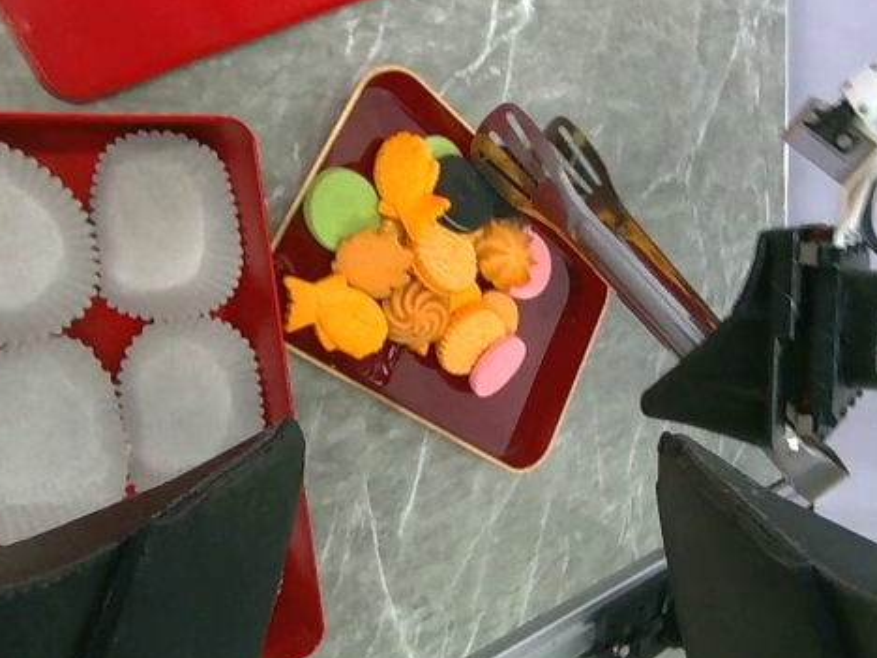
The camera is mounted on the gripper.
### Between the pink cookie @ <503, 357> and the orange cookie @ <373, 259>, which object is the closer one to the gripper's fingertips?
the orange cookie

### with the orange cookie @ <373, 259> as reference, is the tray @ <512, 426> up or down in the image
down

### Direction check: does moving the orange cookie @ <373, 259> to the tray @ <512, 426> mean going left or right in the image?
right

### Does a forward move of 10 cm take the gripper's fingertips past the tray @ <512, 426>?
no

